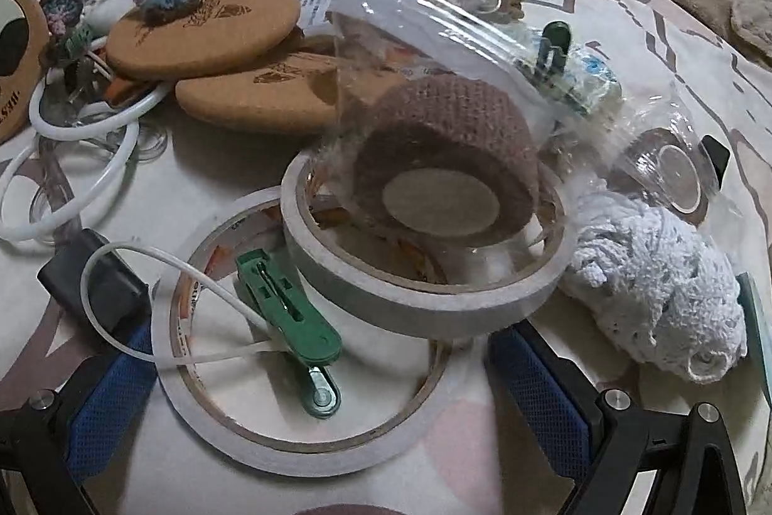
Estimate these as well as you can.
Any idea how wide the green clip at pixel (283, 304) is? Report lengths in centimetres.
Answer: 1.1 cm
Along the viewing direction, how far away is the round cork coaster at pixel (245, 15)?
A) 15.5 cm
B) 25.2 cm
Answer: A) 15.5 cm
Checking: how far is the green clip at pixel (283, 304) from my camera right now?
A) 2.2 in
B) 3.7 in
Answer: B) 3.7 in
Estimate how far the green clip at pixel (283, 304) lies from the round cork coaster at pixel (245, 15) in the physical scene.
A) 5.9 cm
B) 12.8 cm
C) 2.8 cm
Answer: B) 12.8 cm
